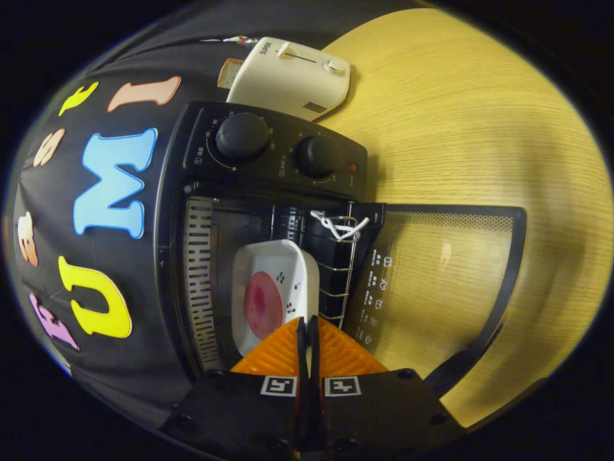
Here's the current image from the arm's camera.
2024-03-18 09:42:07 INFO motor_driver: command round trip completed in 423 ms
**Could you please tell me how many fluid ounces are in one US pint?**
16 US fluid ounces.

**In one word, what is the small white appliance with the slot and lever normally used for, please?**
Toasting

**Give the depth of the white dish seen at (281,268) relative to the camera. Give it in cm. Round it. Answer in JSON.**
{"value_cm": 18}

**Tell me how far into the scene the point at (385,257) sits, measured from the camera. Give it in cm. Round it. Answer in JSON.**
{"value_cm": 19}

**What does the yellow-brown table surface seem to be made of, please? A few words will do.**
Wood or wood-effect laminate.

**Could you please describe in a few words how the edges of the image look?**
Dark and curved, with fisheye distortion.

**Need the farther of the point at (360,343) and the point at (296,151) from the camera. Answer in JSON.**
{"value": "point at (360,343)"}

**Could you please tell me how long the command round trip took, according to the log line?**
The command round trip took 423 ms.

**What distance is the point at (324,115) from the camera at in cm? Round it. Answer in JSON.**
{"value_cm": 28}

